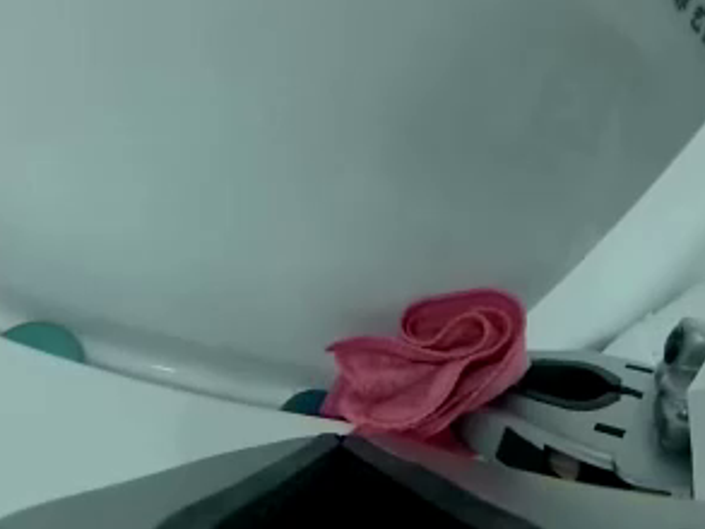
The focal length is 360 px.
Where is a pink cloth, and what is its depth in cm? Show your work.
Position in the image: (460, 347)
Opposite edges: (402, 319), (452, 418)
Size in pixels = √((452 − 402)² + (418 − 319)²) = 111 px
Real size ≈ 4.9 cm
Distance from the camera = focal length × real size ÷ size in pixels = 360 × 4.9 ÷ 111 = 15.9 cm
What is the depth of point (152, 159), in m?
0.12
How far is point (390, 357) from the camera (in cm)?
15.4
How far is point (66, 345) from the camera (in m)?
0.18
